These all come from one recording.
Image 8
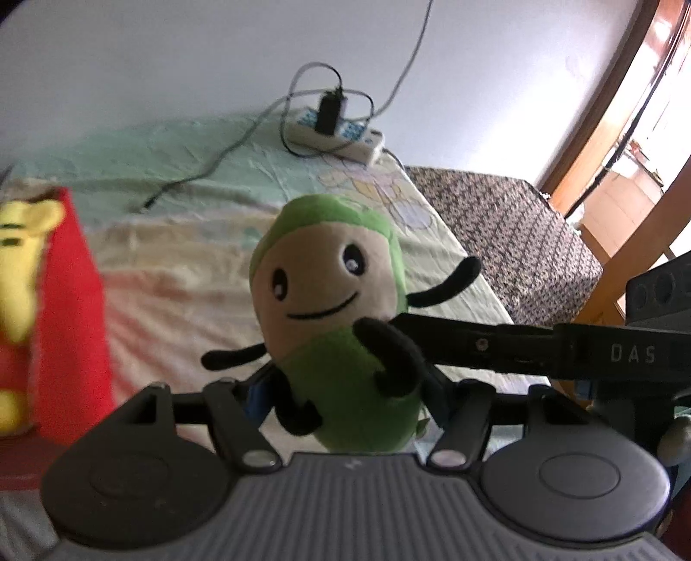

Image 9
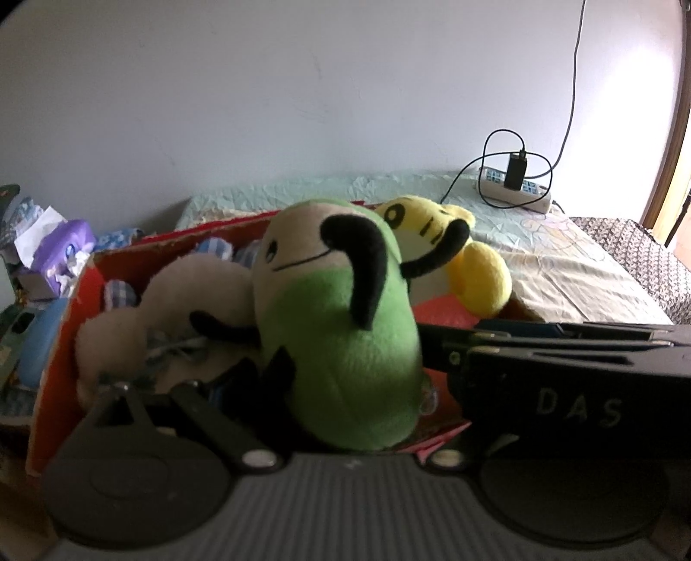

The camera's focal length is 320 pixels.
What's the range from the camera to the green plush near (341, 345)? The camera is 0.101 m from the green plush near (341, 345).
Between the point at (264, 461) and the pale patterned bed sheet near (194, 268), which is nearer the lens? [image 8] It's the point at (264, 461).
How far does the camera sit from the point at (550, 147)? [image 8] About 0.953 m from the camera.
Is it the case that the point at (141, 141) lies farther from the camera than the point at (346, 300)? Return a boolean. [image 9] True
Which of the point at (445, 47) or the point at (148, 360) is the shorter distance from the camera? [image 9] The point at (148, 360) is closest.
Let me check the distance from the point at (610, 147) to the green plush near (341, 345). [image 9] Just about 1.133 m.
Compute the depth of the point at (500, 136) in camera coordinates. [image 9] Its depth is about 0.644 m.
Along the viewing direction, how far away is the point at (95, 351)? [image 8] The point at (95, 351) sits about 0.186 m away.
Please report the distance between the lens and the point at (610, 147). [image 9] Its depth is about 0.719 m.
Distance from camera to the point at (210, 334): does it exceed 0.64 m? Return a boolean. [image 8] False
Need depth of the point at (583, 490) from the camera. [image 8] It's roughly 0.041 m from the lens.
